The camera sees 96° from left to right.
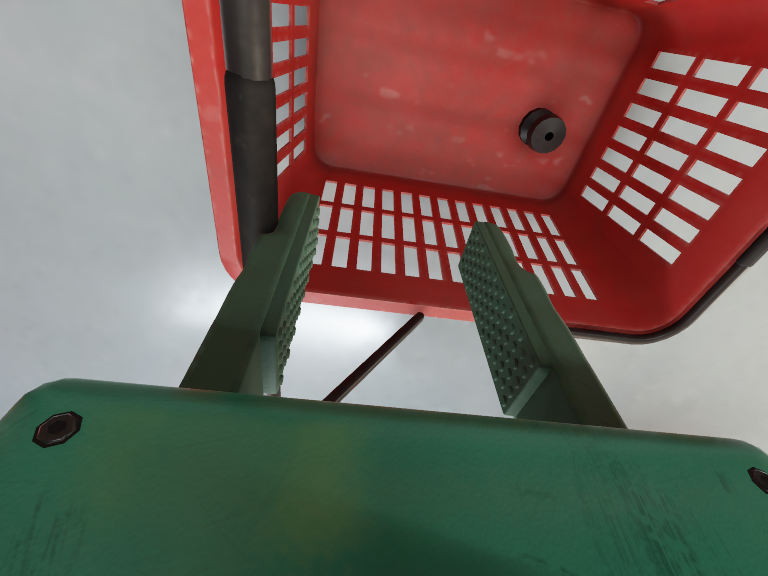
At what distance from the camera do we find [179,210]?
0.502m

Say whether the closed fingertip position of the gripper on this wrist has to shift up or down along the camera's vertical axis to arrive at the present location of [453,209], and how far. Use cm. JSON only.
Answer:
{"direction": "up", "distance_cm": 7.2}

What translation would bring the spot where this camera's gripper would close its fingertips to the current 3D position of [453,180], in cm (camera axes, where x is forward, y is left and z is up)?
(33.3, -9.1, 12.0)

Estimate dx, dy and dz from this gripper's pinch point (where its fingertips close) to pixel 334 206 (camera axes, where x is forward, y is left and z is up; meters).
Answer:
(0.257, 0.061, 0.067)

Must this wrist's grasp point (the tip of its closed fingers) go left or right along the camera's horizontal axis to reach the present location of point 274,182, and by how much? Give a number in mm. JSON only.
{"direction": "left", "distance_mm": 35}

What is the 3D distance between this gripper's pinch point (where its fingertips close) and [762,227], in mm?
318

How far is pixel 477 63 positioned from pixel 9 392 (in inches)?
43.69

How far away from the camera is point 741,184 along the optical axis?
11.19 inches

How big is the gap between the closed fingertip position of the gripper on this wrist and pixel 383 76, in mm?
334

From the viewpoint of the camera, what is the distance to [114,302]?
0.609 metres

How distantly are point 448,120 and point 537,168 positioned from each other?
0.140 metres

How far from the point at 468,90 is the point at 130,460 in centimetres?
46.5

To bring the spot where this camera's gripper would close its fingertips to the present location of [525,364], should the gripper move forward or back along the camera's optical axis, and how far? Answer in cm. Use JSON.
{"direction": "back", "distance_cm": 5.8}

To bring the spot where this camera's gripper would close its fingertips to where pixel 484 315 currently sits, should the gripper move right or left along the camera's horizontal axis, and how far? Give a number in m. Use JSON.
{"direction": "right", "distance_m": 0.029}

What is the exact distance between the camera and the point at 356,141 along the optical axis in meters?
0.443

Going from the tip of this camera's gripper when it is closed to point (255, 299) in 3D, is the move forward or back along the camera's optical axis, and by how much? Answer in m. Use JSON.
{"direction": "back", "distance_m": 0.066}

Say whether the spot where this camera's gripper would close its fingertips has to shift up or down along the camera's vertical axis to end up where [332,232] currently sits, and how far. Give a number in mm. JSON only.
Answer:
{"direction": "up", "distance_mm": 32}

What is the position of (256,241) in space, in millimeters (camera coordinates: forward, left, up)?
(97, 35, 13)

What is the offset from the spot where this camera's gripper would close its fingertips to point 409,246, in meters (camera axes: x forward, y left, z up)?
(0.230, -0.023, 0.018)

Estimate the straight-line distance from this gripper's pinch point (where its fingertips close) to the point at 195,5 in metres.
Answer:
0.163
